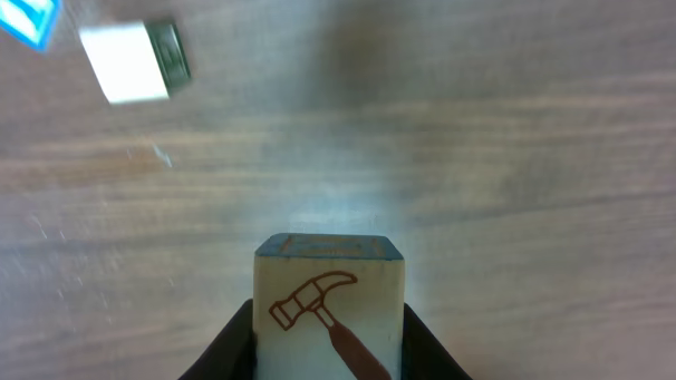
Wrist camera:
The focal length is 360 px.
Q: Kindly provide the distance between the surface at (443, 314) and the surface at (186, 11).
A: 0.261 metres
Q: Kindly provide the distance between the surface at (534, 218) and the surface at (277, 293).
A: 0.211 metres
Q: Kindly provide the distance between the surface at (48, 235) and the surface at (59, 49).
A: 0.137 metres
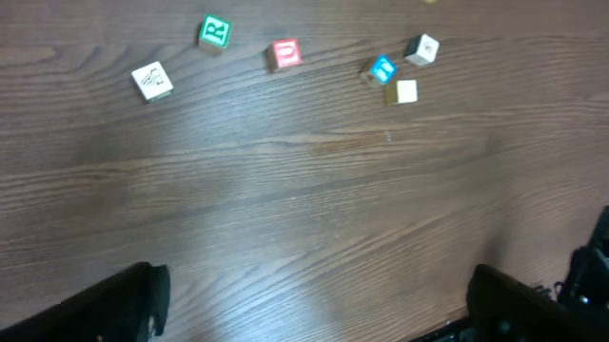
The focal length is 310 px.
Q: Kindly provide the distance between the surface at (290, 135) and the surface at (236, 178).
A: 0.090 metres
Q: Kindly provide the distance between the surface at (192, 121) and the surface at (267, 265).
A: 0.211 metres
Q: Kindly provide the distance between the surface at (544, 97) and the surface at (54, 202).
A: 0.782 metres
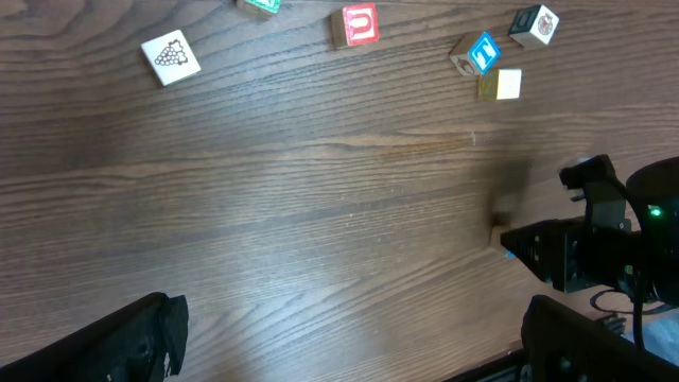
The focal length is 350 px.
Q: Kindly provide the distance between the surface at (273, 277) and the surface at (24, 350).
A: 0.216 metres
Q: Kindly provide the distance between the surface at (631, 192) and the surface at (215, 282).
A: 0.368 metres
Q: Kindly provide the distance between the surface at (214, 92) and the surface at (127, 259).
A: 0.166 metres
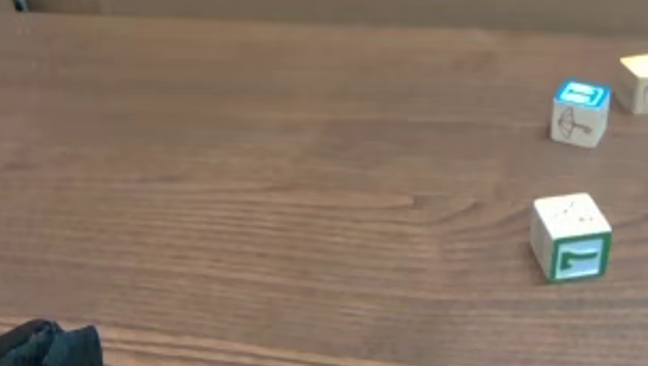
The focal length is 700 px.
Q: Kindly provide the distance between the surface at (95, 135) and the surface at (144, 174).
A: 0.073 metres
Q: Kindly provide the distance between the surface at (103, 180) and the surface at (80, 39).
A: 0.259 metres
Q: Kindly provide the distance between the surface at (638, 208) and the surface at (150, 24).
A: 0.489 metres
